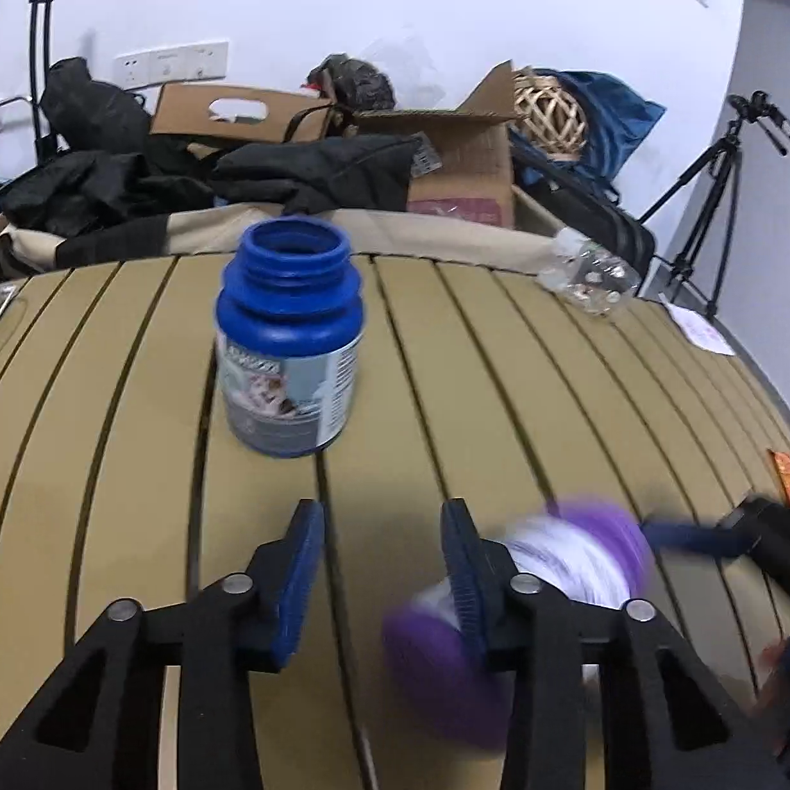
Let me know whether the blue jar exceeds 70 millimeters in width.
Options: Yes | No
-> No
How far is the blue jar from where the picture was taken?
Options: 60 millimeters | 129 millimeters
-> 129 millimeters
